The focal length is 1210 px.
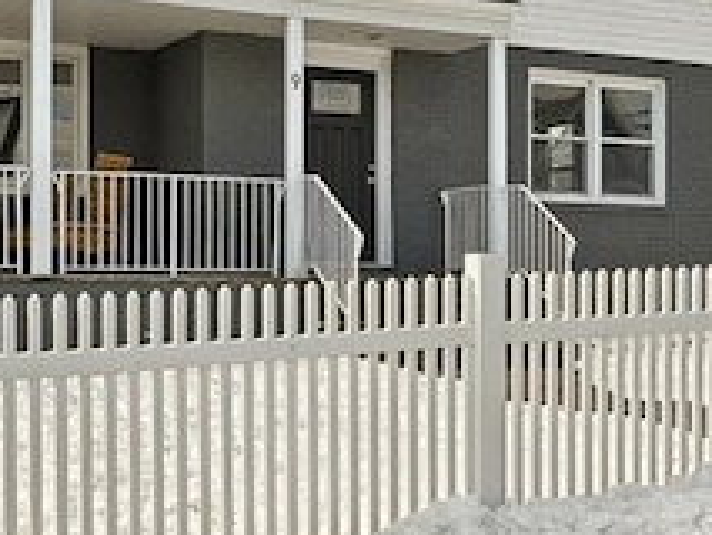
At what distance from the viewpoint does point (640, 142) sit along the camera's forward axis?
15771 millimetres

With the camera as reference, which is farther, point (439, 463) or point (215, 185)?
point (215, 185)

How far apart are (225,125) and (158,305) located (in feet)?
26.5

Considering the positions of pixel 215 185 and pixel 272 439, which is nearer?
pixel 272 439

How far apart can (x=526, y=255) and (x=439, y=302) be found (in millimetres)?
8560

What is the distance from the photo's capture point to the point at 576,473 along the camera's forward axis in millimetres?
5609

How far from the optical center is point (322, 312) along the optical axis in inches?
199

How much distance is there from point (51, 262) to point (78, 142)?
2.49 meters

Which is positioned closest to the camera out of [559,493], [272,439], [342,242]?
[272,439]

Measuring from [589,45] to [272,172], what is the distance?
182 inches

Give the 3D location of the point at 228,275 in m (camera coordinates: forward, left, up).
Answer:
(11.57, 1.22, -0.08)

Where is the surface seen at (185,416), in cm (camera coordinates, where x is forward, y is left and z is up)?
(448, 63, -54)

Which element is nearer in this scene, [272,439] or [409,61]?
[272,439]

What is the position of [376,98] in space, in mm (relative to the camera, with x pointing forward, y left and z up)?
(13820, -209, 1923)

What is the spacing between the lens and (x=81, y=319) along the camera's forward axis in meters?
4.46

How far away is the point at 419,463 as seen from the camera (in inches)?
202

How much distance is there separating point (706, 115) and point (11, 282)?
967 centimetres

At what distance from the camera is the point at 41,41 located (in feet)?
33.1

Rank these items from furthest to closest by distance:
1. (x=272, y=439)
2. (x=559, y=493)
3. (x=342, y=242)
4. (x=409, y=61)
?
1. (x=409, y=61)
2. (x=342, y=242)
3. (x=559, y=493)
4. (x=272, y=439)

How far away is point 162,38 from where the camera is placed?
1272 centimetres

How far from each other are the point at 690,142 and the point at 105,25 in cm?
786

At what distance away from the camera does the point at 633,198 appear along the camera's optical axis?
1564cm

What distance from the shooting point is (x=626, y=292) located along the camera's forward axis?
586 cm
